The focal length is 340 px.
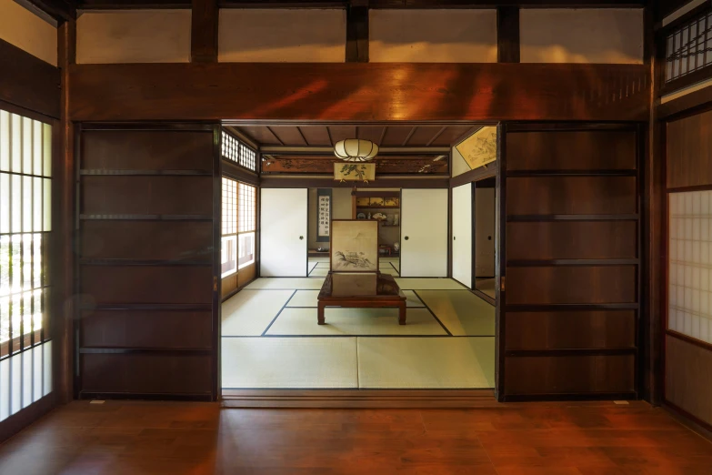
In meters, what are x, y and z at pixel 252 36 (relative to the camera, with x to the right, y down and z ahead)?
(-0.73, -1.41, 2.37)

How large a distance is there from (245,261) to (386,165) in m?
3.48

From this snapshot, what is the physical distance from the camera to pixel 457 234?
672cm

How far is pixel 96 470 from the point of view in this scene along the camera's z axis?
173 cm

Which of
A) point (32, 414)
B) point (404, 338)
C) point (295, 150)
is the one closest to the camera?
point (32, 414)

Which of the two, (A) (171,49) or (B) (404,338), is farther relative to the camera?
(B) (404,338)

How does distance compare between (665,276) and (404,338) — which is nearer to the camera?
(665,276)

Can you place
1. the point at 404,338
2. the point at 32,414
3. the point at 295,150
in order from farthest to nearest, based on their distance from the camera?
the point at 295,150 → the point at 404,338 → the point at 32,414

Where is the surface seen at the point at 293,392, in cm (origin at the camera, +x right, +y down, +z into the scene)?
(-46, 113, 245)

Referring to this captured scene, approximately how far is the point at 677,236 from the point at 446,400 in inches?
76.2

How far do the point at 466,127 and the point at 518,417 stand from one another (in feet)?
15.6

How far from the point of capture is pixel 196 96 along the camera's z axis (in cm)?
233

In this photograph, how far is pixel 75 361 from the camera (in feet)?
7.85

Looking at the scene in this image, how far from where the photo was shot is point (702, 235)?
2.11m

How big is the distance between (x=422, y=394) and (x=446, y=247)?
509cm

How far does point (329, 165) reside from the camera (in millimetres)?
7066

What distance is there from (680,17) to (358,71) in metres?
2.11

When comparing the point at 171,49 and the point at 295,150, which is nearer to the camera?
the point at 171,49

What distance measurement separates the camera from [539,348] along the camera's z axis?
7.86 feet

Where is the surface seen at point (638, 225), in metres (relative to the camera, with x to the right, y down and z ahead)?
(2.01, -0.09, 2.38)

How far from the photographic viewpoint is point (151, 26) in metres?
2.36

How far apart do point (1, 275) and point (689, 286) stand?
4313 millimetres

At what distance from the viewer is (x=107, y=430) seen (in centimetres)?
205
